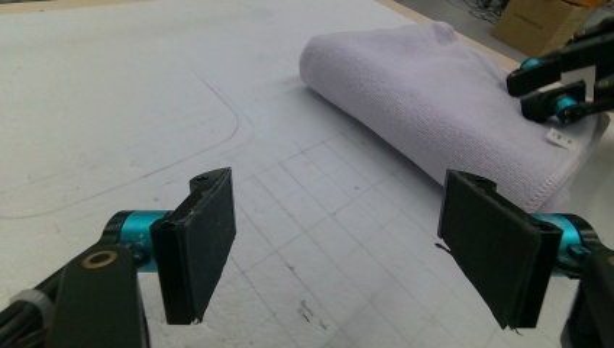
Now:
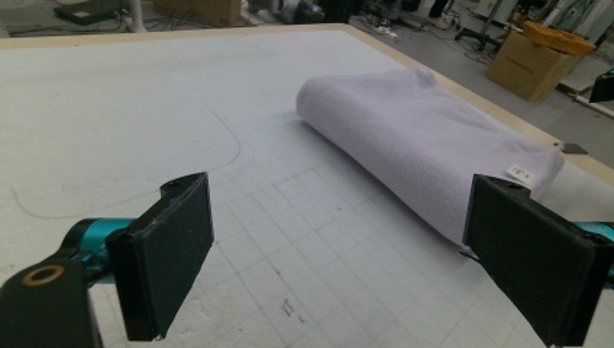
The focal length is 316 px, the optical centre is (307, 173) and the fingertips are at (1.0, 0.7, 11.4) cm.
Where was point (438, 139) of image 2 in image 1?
[466, 101]
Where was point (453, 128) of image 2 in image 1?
[481, 87]
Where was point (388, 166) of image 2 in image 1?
[412, 135]
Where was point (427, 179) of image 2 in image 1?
[460, 148]
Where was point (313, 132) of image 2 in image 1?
[321, 100]
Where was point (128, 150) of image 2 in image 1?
[106, 130]
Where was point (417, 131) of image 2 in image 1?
[442, 92]
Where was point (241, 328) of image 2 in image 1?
[251, 341]
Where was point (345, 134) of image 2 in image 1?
[359, 99]
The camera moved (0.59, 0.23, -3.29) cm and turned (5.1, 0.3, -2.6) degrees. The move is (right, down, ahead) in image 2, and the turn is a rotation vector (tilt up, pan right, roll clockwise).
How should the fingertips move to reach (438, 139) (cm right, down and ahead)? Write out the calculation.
Same point in image 1: (466, 101)
Lens distortion: small
Corrected for the turn = (466, 101) rotated by (-5.1, -0.3, 2.6) degrees = (464, 137)
Disparity in x = 464 - 438 = 26 px
Pixels from centre = 464 - 307 = 157 px
Depth = (focal length * move right - pixels from centre * move ahead) / disparity = (316 * 0.59 - 157 * (-3.29)) / 26 = (186.44 - (-516.53)) / 26 = 702.97 / 26 = 27.0 cm
Right of the camera = (x - centre x) * depth / focal length = (438 - 307) * 27.0 / 316 = 11.2 cm
Down from the camera = (y - centre y) * depth / focal length = (139 - 173) * 27.0 / 316 = -2.9 cm
Offset = (right, down, depth) - fingertips = (11.2, -2.9, 27.0) - (1.0, 0.7, 11.4) = (10.2, -3.6, 15.6) cm
Is that point where the fingertips would close? no
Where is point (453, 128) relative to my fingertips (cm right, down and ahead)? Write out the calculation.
Same point in image 1: (481, 87)
Lens distortion: small
Corrected for the turn = (481, 87) rotated by (-5.1, -0.3, 2.6) degrees = (479, 124)
Disparity in x = 479 - 453 = 26 px
Pixels from centre = 479 - 307 = 172 px
Depth = (focal length * move right - pixels from centre * move ahead) / disparity = (316 * 0.59 - 172 * (-3.29)) / 26 = (186.44 - (-565.88)) / 26 = 752.32 / 26 = 28.9 cm
Right of the camera ~ 13.5 cm
Down from the camera ~ -4.2 cm
Offset = (right, down, depth) - fingertips = (13.5, -4.2, 28.9) - (1.0, 0.7, 11.4) = (12.5, -4.9, 17.5) cm
Is that point where the fingertips would close? no
